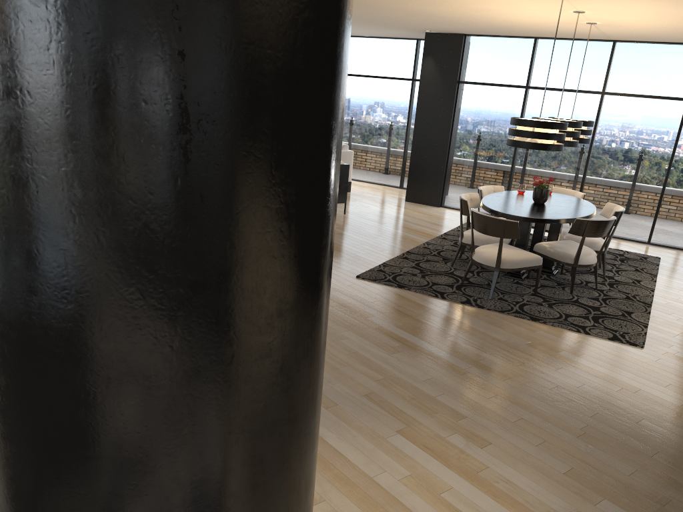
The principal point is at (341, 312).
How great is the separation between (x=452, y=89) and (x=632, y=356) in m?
6.23

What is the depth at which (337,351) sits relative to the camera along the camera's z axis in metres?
4.35

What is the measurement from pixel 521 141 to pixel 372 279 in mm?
1938

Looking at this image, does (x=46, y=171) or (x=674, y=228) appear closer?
(x=46, y=171)

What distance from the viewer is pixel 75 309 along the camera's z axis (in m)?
1.04

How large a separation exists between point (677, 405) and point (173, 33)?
414 cm

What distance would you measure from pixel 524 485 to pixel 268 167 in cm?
254

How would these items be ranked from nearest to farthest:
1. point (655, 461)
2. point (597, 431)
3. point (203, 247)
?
point (203, 247) → point (655, 461) → point (597, 431)

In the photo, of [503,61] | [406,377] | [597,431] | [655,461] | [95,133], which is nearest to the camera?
[95,133]

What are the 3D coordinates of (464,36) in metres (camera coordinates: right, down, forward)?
(1.93, -4.33, 9.23)

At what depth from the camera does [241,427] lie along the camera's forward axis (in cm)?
119

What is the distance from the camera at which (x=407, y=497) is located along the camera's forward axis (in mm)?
2859

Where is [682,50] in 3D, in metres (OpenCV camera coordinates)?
(4.61, -3.54, 7.95)

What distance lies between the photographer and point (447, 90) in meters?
9.56

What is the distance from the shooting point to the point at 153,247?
3.30 ft

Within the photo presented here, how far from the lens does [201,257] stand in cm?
103

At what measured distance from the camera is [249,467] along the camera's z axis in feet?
4.04

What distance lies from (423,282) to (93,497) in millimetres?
5099

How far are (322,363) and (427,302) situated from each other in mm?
4304

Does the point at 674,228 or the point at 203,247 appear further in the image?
the point at 674,228

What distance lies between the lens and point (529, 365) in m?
4.40

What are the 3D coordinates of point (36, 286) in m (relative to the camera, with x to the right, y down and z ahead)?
(-0.54, -0.05, 1.04)
